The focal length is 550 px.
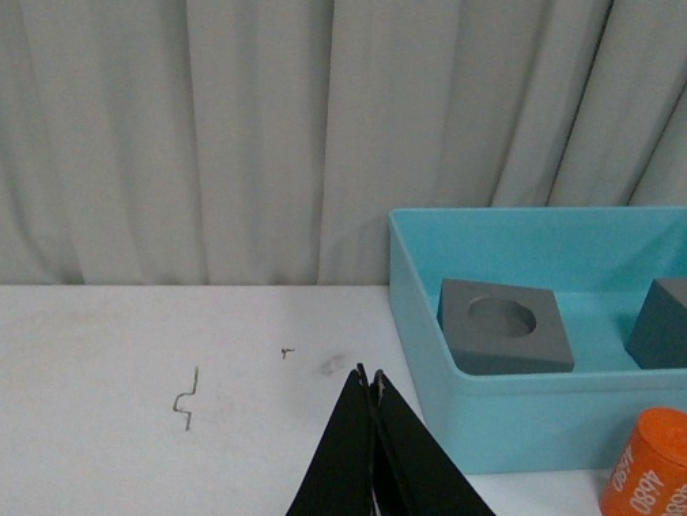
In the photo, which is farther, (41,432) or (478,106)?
(478,106)

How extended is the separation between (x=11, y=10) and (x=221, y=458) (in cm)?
38.9

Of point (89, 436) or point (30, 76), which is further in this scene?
point (30, 76)

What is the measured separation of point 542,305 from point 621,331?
167 millimetres

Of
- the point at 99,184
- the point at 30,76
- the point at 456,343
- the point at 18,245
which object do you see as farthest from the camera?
the point at 18,245

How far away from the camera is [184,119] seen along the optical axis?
47.4 cm

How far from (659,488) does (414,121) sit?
1.067ft

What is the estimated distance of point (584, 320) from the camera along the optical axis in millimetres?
562

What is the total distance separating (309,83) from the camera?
1.527ft

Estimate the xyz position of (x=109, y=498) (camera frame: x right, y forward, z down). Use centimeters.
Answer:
(-16.1, 36.1, 16.6)

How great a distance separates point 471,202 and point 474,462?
0.263 meters

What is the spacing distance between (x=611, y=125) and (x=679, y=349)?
204mm

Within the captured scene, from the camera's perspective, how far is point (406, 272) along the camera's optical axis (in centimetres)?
46.9

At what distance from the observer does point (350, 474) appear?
2.83 inches

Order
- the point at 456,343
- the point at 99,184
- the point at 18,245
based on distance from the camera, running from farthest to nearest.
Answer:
the point at 18,245
the point at 99,184
the point at 456,343

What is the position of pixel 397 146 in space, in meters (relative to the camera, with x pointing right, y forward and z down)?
(0.049, 0.498, -0.101)

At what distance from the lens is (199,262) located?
56.8cm

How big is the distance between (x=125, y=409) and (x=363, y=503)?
0.416 meters

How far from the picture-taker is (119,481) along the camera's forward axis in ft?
1.228

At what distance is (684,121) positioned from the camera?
52.0 cm

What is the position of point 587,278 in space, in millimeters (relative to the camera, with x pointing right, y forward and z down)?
(259, 595, 22)

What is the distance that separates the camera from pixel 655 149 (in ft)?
1.788

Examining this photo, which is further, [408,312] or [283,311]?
[283,311]
